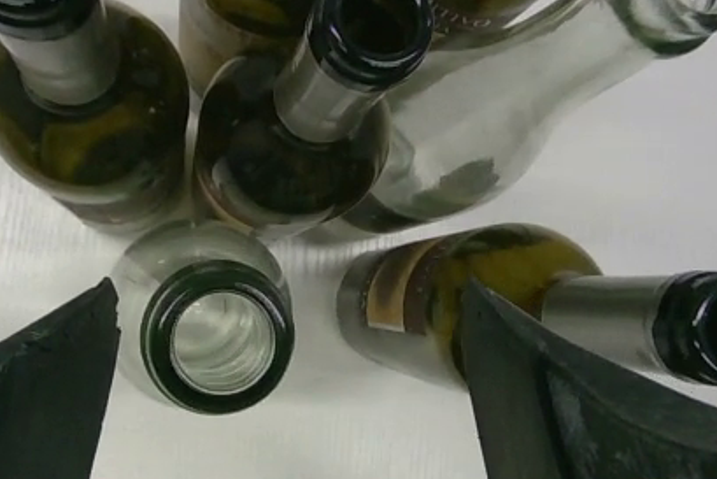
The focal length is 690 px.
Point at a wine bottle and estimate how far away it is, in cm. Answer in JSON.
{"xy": [290, 139], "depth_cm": 23.1}
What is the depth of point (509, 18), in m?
0.300
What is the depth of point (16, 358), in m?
0.102
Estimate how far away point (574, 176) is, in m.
0.488
